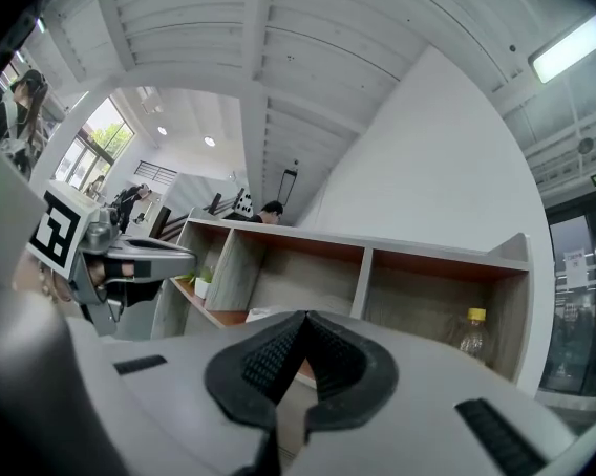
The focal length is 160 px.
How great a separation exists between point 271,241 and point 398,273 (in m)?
0.299

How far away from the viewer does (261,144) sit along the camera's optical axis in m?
2.133

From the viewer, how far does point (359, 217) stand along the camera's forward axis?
97.0 centimetres

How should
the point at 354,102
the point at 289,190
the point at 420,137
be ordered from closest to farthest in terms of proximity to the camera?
1. the point at 420,137
2. the point at 354,102
3. the point at 289,190

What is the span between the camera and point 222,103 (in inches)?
122.15

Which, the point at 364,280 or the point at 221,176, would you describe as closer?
the point at 364,280

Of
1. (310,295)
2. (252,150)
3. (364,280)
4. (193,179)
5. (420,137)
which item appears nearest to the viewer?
(364,280)

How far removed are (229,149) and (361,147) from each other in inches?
199.48

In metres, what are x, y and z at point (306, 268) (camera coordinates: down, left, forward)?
(0.077, -0.022, 0.389)

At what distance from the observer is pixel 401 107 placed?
773mm

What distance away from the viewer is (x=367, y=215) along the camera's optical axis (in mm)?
867

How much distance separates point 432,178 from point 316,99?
1408 mm

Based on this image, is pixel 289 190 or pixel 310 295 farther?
pixel 289 190

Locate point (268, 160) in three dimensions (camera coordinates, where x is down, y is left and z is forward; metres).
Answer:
(-1.307, 0.520, 2.521)

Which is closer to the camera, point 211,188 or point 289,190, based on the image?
point 289,190

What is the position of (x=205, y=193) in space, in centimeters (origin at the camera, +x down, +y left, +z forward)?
(-119.1, 251.9, 390.3)

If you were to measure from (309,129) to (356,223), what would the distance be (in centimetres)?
148.0

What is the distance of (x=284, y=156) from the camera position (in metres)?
2.317

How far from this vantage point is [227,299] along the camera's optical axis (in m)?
0.370

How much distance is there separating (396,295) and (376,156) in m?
1.058

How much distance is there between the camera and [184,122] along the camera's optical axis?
3908 mm

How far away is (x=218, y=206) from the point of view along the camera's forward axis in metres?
4.948

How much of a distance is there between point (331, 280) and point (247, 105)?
77.49 inches
